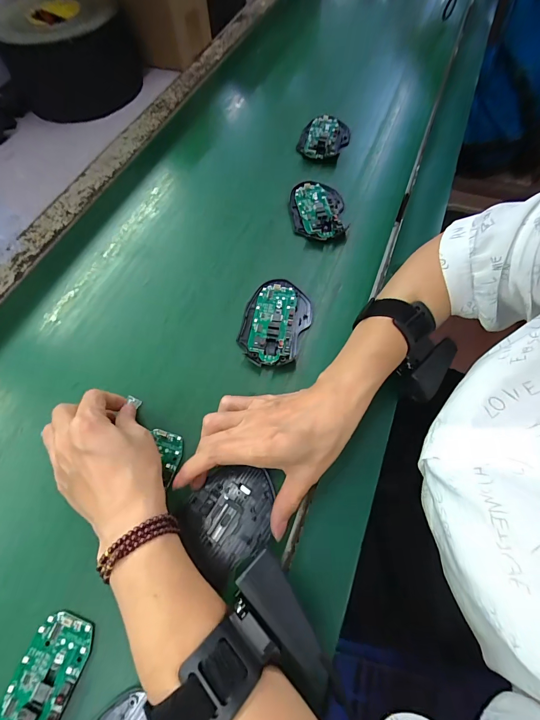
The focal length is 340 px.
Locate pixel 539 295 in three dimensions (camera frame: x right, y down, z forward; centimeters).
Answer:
(21.0, -5.0, 26.1)

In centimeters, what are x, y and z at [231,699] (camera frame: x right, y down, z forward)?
(-2.1, 18.2, 17.9)

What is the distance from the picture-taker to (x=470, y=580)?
0.683 feet

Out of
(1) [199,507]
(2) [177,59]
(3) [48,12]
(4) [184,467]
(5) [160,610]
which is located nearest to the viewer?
(5) [160,610]

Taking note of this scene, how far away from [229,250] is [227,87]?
542mm

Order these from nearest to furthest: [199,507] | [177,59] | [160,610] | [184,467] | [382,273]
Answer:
1. [160,610]
2. [184,467]
3. [199,507]
4. [382,273]
5. [177,59]

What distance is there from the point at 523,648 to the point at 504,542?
4.9 centimetres

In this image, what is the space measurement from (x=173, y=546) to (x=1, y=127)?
69.7 centimetres

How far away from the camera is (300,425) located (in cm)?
26.8

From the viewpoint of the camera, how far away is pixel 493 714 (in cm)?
19.8

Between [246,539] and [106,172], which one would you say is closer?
[246,539]

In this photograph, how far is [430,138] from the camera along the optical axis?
50.4 centimetres

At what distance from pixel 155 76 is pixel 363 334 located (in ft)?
2.426

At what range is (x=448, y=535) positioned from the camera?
23.0cm

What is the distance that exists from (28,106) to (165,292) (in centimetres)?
44.5

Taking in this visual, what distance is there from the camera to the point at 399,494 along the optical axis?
388mm

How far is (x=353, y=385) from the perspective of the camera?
0.278 metres

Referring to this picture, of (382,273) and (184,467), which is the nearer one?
(184,467)

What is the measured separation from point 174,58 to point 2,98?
13.00 inches

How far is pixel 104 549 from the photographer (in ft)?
0.729

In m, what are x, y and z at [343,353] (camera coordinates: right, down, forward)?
(0.068, -0.006, 0.312)

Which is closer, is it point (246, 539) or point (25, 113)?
point (246, 539)

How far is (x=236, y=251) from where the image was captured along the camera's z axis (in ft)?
1.422
